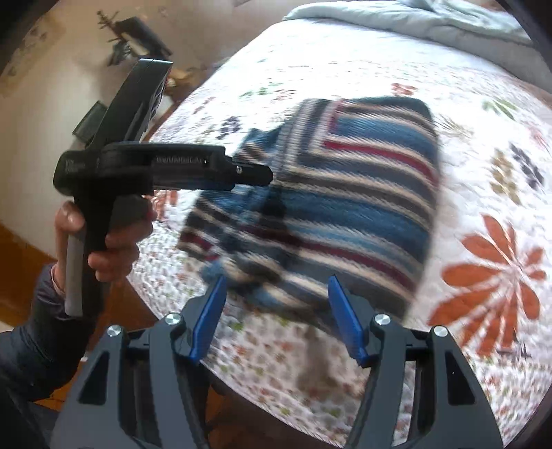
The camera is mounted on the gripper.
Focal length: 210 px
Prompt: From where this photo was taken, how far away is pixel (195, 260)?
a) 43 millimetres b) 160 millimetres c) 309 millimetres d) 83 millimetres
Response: c

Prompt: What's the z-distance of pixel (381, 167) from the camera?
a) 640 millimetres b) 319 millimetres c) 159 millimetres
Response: c

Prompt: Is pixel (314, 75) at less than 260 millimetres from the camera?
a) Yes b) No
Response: b

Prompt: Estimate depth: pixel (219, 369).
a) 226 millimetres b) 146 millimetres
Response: a

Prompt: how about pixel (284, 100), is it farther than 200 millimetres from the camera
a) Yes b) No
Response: a

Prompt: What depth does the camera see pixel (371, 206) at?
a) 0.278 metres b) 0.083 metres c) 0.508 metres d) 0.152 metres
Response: d

